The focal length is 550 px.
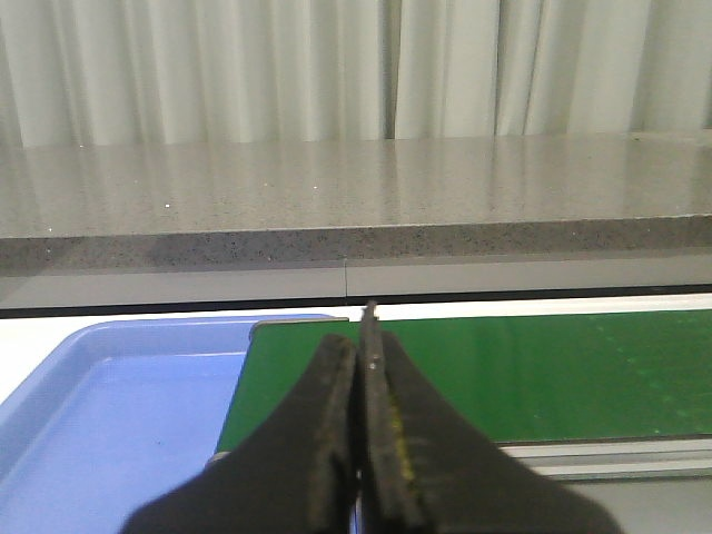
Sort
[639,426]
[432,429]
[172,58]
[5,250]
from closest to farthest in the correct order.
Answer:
[432,429] → [639,426] → [5,250] → [172,58]

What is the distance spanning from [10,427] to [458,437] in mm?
410

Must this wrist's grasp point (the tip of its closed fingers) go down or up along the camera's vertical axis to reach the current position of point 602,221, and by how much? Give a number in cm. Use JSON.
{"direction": "up", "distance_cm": 5.7}

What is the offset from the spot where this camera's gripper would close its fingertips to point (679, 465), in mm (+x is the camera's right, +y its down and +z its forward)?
(178, 89, 189)

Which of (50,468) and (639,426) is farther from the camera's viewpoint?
(50,468)

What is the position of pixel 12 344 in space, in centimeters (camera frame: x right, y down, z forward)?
(-32.5, 9.4, 52.4)

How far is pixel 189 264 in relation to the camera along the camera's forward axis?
0.576 meters

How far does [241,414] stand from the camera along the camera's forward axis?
33.0 centimetres

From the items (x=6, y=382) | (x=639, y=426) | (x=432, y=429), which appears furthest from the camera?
(x=6, y=382)

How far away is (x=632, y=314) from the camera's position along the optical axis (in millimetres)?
430

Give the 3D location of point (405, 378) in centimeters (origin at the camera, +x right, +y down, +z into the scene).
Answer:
(0.8, 2.2, 9.1)

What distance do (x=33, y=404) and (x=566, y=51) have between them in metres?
1.014

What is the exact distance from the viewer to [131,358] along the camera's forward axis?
0.498 m

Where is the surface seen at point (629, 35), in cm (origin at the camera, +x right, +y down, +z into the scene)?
(50.8, -39.1, 103.3)

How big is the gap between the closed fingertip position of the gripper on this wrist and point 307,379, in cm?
3.0

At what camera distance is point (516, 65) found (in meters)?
1.034

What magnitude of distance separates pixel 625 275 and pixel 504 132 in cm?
53.5

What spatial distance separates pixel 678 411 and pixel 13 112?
1.112m

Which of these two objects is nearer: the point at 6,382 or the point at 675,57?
the point at 6,382

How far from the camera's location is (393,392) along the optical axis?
86 millimetres

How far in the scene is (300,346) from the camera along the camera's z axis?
1.284 feet

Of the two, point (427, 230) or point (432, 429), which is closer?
point (432, 429)

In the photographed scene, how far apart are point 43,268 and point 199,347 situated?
0.666ft

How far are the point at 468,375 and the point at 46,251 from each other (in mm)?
445

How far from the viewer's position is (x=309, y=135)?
1075 mm

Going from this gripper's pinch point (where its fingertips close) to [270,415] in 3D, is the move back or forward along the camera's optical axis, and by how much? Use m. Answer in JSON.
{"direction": "back", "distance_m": 0.038}

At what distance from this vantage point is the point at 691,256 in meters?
0.601
